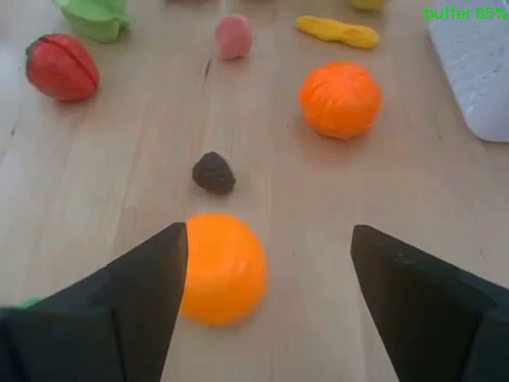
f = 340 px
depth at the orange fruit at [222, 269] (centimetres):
15
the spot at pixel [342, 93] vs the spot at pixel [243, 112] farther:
spot at pixel [243, 112]
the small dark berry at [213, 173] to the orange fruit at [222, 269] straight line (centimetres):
7
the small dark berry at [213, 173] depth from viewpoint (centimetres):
21
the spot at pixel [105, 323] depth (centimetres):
6
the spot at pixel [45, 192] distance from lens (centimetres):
22
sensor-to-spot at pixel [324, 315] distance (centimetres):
18
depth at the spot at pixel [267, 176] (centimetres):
23
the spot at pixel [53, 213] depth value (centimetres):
21
